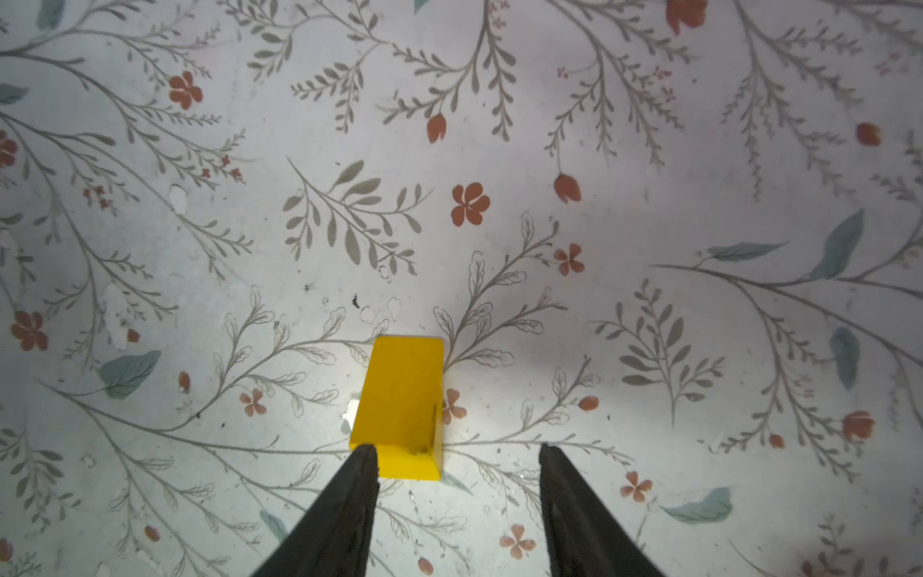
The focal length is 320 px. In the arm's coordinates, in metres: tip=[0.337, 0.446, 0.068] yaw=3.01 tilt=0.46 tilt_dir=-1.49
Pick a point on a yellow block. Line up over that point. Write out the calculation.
Yellow block: at (399, 417)
Spot straight below the gripper: (465, 406)
Offset right in the picture ≈ -0.023 m
Offset up in the picture ≈ 0.005 m, after correcting for the viewing angle (in raw pixels, the point is below the landing spot)
Picture right, in the arm's axes = (cos(yaw), sin(yaw)) = (cos(3.01), sin(3.01)) = (-0.991, 0.131)
Picture up, in the arm's axes = (-sin(yaw), cos(yaw)) = (-0.131, -0.991)
Move = offset right × picture right + offset up × picture up = -0.023 × (-0.991, 0.131) + 0.005 × (-0.131, -0.991) = (0.022, -0.008) m
Target = tip + move = (0.337, 0.446) + (0.022, -0.008) = (0.359, 0.438) m
Length of the move = √(0.022² + (-0.008)²) = 0.023 m
Lined up already (within 0.02 m)? 0.023 ≥ 0.02, so no
